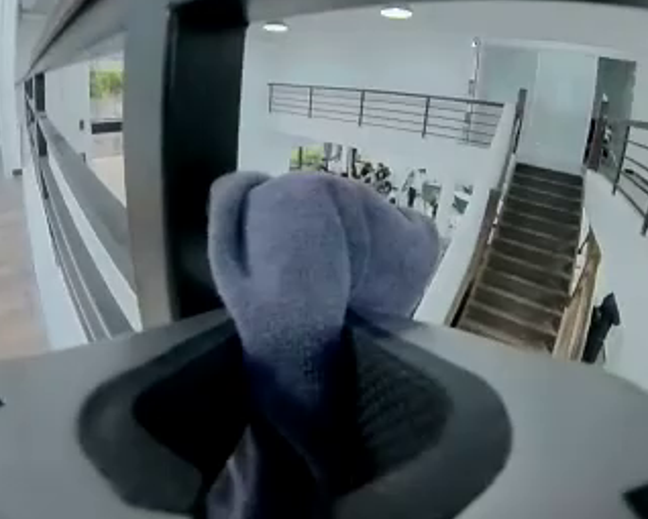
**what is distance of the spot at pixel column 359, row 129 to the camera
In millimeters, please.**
6362 mm

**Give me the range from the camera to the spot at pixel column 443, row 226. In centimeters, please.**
614.4 cm

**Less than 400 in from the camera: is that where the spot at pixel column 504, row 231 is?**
yes

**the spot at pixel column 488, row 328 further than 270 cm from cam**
yes

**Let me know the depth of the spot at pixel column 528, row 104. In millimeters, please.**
5490 mm

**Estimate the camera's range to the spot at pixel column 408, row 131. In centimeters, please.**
577.8 cm

